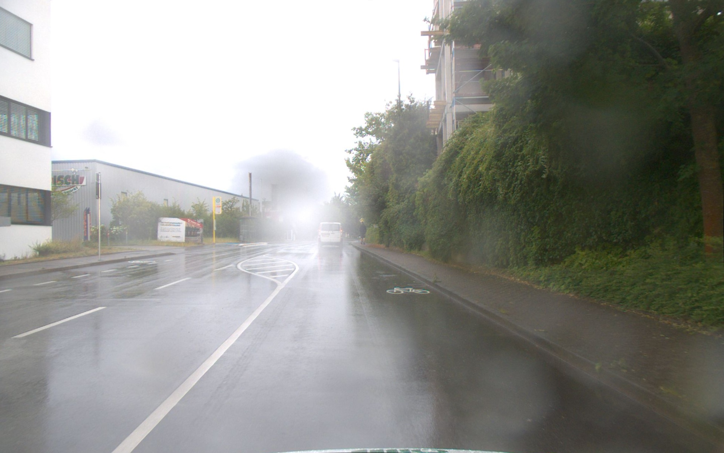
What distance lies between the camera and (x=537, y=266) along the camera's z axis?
1422 centimetres

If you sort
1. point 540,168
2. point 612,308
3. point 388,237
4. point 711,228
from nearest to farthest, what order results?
point 711,228, point 612,308, point 540,168, point 388,237

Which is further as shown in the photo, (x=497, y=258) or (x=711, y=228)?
(x=497, y=258)

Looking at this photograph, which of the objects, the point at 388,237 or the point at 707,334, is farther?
the point at 388,237

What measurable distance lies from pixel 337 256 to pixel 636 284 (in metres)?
35.6

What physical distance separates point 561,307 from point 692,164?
2.90 metres

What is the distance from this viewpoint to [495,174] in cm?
1506

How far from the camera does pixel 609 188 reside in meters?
12.4

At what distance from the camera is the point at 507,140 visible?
46.5 feet

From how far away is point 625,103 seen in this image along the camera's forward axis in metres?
9.14

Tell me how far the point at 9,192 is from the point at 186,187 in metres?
35.2

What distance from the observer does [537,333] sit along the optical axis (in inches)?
320

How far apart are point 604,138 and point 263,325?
678 centimetres

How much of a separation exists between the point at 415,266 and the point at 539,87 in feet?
35.3

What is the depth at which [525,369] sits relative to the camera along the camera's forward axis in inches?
569

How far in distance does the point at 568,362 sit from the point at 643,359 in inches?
34.8

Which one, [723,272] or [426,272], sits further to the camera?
[426,272]

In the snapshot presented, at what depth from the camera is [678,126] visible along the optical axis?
9.66 m

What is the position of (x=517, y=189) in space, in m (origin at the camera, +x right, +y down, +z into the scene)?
(3.73, -0.78, 15.20)

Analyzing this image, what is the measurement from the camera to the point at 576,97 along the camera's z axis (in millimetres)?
9303

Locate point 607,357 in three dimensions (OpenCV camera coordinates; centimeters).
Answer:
(250, 134, 635)

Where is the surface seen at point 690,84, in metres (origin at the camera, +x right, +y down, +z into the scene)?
(4.00, -1.64, 7.55)

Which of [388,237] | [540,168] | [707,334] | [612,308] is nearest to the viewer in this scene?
[707,334]
